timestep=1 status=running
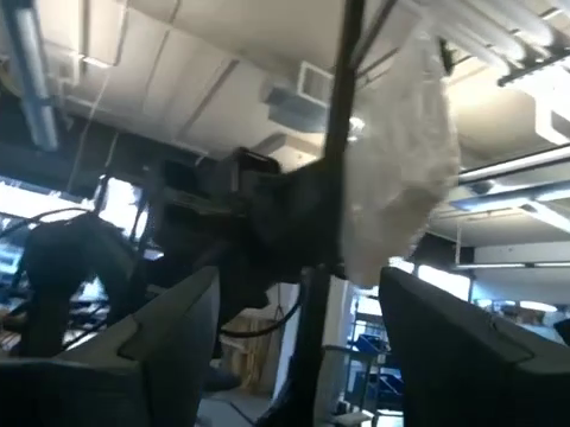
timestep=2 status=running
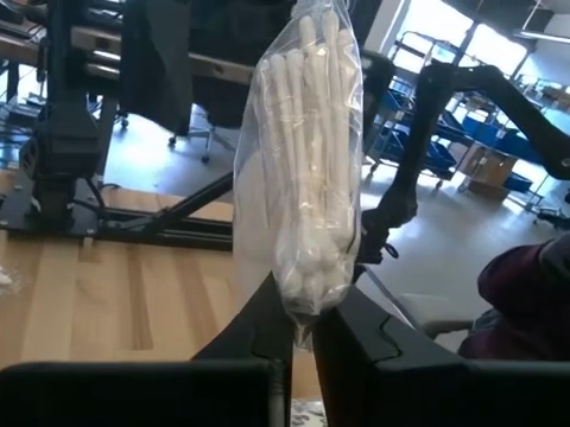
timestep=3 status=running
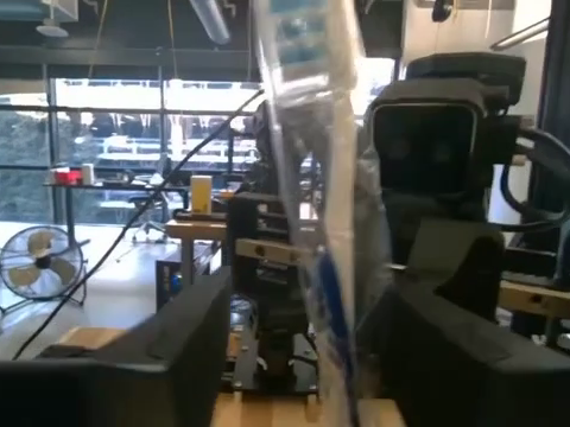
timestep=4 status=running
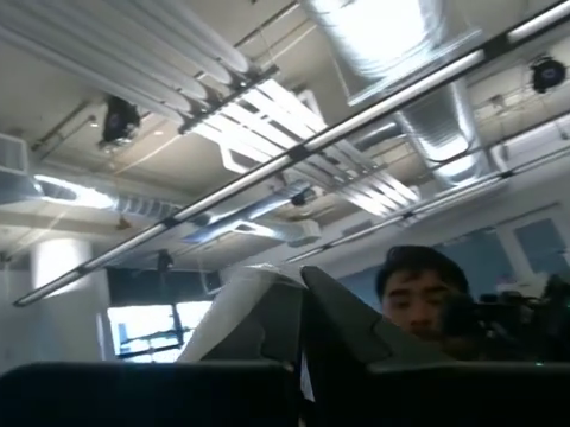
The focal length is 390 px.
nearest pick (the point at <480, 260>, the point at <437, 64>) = the point at <437, 64>
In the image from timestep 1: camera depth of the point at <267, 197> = 0.24 m
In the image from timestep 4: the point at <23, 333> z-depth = 4.09 m
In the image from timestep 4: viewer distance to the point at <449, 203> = 5.23 m
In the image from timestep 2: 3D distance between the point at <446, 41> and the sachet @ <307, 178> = 5.84 m
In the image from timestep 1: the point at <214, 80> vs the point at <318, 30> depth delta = 0.75 m
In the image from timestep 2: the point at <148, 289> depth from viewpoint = 0.53 m
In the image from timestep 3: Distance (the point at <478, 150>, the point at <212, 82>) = 4.59 m
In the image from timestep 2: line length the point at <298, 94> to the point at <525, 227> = 6.19 m
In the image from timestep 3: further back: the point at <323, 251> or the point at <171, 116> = the point at <171, 116>
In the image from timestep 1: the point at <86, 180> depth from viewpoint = 4.37 m
